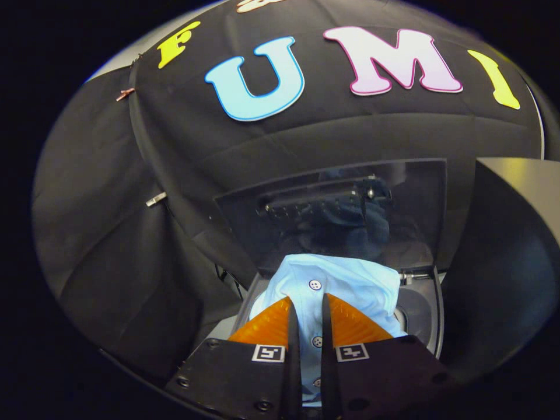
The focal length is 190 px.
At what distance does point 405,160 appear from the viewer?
6.80 inches

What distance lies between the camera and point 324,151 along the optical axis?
0.502 m

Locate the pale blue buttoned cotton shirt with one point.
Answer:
(336,283)

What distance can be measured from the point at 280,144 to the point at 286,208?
34.5 cm

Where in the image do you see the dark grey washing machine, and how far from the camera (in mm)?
[429,315], 167 mm

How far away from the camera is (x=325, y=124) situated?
17.92 inches

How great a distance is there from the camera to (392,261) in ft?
0.823

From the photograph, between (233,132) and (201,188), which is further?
(201,188)

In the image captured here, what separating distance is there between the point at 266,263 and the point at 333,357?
1.017 feet

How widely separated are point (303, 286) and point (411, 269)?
0.713ft

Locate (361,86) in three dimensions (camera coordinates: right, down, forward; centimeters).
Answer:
(18.7, -37.1, 35.9)

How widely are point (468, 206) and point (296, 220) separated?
609 mm

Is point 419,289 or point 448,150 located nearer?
point 419,289

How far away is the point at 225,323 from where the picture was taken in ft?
3.407

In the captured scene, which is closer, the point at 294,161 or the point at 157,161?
the point at 294,161

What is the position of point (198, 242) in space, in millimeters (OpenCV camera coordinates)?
(-433, 184, 921)

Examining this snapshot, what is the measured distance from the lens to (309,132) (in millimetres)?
484

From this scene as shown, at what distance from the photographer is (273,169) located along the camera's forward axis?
590mm

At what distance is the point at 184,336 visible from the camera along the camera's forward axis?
82.3cm
